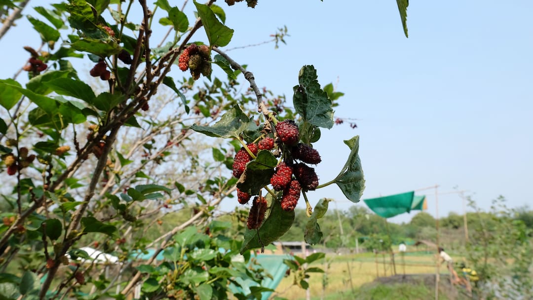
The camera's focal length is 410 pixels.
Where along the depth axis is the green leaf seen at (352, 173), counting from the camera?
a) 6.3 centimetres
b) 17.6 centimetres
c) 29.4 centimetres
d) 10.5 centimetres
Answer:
c
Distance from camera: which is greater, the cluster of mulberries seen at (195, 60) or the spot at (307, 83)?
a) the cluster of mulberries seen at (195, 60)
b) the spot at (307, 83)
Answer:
a
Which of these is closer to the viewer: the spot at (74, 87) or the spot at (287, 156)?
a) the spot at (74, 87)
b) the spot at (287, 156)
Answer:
b
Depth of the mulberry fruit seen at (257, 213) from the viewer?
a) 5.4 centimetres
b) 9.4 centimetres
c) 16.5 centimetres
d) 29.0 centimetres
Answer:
d
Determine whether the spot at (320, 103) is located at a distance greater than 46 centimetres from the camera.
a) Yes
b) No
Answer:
b
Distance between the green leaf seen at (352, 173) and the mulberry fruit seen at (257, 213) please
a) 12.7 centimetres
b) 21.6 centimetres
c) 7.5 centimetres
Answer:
c
